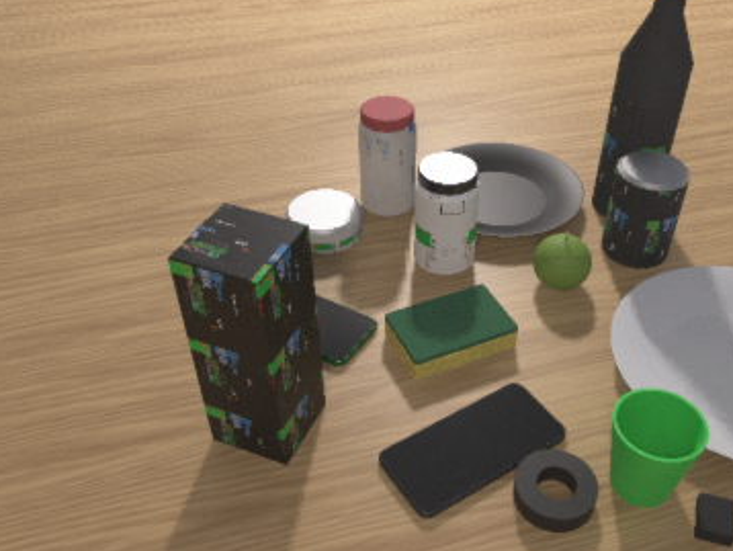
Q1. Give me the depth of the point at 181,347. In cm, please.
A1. about 76.8 cm

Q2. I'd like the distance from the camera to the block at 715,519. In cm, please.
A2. about 58.5 cm

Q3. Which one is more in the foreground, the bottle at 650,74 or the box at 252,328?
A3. the box

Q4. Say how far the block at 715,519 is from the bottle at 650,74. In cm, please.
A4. about 44.4 cm

